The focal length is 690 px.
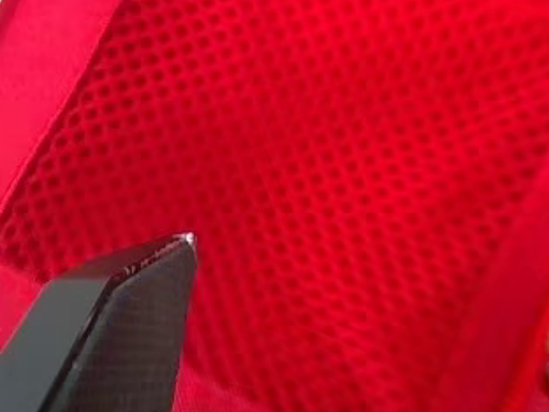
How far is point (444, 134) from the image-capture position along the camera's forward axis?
0.440ft

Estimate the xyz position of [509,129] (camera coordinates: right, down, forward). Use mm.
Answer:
(46, -15, 130)

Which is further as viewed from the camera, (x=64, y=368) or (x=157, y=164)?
(x=157, y=164)

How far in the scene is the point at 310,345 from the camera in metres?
0.130

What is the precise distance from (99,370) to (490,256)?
0.077m

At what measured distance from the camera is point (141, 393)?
0.081 meters

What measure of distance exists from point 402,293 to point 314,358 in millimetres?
20

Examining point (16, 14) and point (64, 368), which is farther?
point (16, 14)

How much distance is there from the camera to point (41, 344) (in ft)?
0.234

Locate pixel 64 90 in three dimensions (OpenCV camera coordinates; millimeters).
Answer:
(-49, -27, 170)

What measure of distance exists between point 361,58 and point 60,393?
0.100 meters

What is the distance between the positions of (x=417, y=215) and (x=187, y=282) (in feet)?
0.163

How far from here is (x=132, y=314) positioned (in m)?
0.080

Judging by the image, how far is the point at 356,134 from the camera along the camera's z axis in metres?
0.141

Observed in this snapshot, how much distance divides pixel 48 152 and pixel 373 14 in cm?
8.1

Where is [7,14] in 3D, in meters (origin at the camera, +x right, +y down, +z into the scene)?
(-0.069, -0.050, 0.189)

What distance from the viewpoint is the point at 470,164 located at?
130mm

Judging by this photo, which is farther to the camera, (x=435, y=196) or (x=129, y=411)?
(x=435, y=196)

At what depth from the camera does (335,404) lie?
0.124m

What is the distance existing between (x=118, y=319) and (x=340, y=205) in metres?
0.068

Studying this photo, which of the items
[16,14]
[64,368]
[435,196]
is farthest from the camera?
[16,14]

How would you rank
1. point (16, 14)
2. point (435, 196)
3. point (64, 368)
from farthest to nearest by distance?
point (16, 14), point (435, 196), point (64, 368)

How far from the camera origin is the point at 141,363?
0.268 feet
